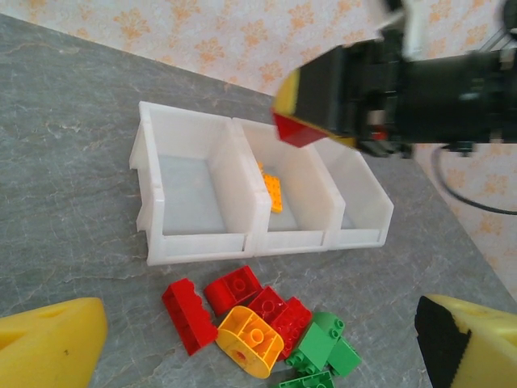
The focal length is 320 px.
Suppose each object is pasted where the other one was. Is the green brick seen at (343, 359) now to the right or left of the red lego seen at (183, 303)?
1: left
2: right
=> 1
Would a rule saying the gripper must be to the left of the red lego seen at (183, 303), in the camera's view, be satisfied?
1: yes
2: no
=> 2
Taking max over x of the image's centre point and the green brick seen at (343, 359), which would be picked, the centre or the object?
1: the object
2: the centre
=> 1
